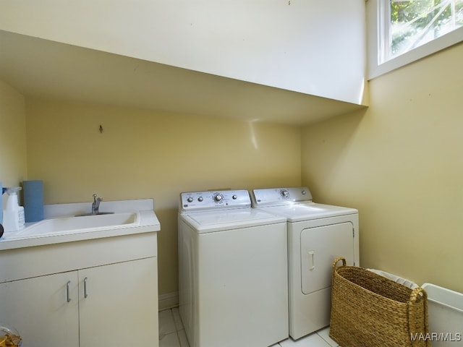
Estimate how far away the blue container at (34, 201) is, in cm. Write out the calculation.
Endpoints: (32, 180), (34, 222)
Real span ≈ 29.3 cm
Span in the image = √((34 − 32)² + (222 − 180)²) = 42 px
Focal length ≈ 190 px
Distance = focal length × real span ÷ span in the image = 190 × 29.3 ÷ 42 = 132.5 cm
